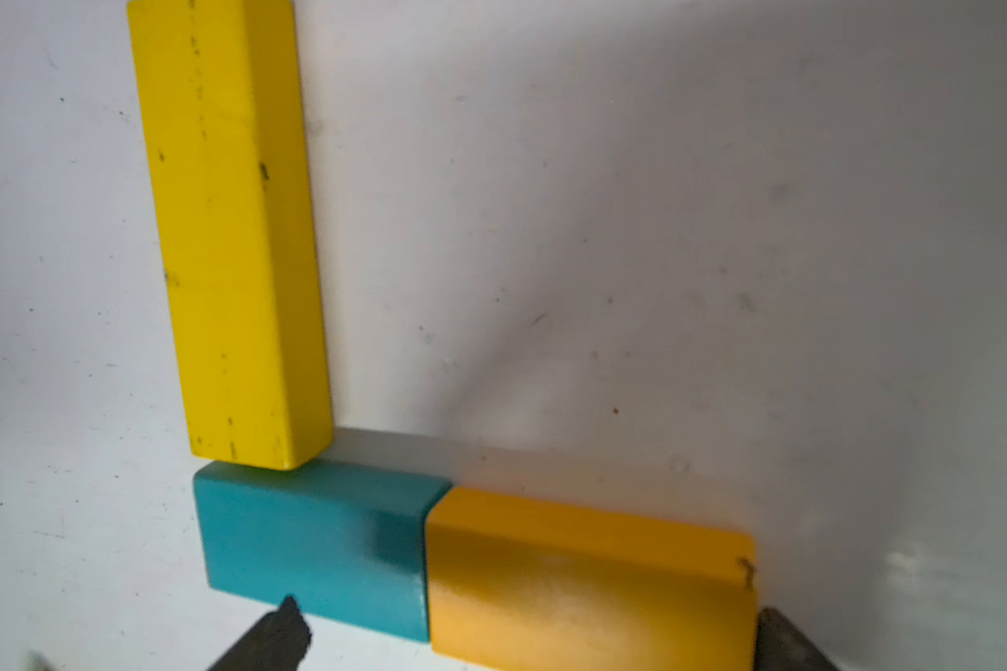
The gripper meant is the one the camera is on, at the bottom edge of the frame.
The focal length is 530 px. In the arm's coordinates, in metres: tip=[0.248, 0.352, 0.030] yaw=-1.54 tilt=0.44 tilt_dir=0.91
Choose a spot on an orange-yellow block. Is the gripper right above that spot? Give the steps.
Orange-yellow block: pixel (591, 604)
Spot straight below the gripper: (524, 617)
Gap right in the picture: about 0.012 m
Gap up in the picture: about 0.005 m
Picture right, in the arm's axes = (cos(yaw), sin(yaw)) = (cos(-1.54), sin(-1.54)) = (0.031, -1.000)
Picture up, in the arm's axes = (-sin(yaw), cos(yaw)) = (1.000, 0.031)
Move = gap right * picture right + gap up * picture up = 0.012 * (0.031, -1.000) + 0.005 * (1.000, 0.031) = (0.005, -0.012) m
Target = tip + move = (0.248, 0.352) + (0.005, -0.012) = (0.253, 0.340) m
Length of the move = sqrt(0.005^2 + (-0.012)^2) = 0.013 m
Lined up (within 0.02 m)? 0.013 < 0.02, so yes
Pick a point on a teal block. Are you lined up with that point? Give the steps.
Teal block: pixel (320, 546)
Spot straight below the gripper: (524, 617)
Gap right in the picture: about -0.046 m
Gap up in the picture: about 0.004 m
Picture right, in the arm's axes = (cos(yaw), sin(yaw)) = (cos(-1.54), sin(-1.54)) = (0.031, -1.000)
Picture up, in the arm's axes = (-sin(yaw), cos(yaw)) = (1.000, 0.031)
Move = gap right * picture right + gap up * picture up = -0.046 * (0.031, -1.000) + 0.004 * (1.000, 0.031) = (0.003, 0.046) m
Target = tip + move = (0.248, 0.352) + (0.003, 0.046) = (0.251, 0.398) m
Length of the move = sqrt(0.003^2 + 0.046^2) = 0.046 m
Lined up (within 0.02 m)? 0.046 >= 0.02, so no
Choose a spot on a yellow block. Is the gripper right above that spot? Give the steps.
Yellow block: pixel (233, 224)
Spot straight below the gripper: (524, 617)
Gap right in the picture: about -0.060 m
Gap up in the picture: about 0.067 m
Picture right, in the arm's axes = (cos(yaw), sin(yaw)) = (cos(-1.54), sin(-1.54)) = (0.031, -1.000)
Picture up, in the arm's axes = (-sin(yaw), cos(yaw)) = (1.000, 0.031)
Move = gap right * picture right + gap up * picture up = -0.060 * (0.031, -1.000) + 0.067 * (1.000, 0.031) = (0.065, 0.062) m
Target = tip + move = (0.248, 0.352) + (0.065, 0.062) = (0.313, 0.414) m
Length of the move = sqrt(0.065^2 + 0.062^2) = 0.090 m
Lined up (within 0.02 m)? 0.090 >= 0.02, so no
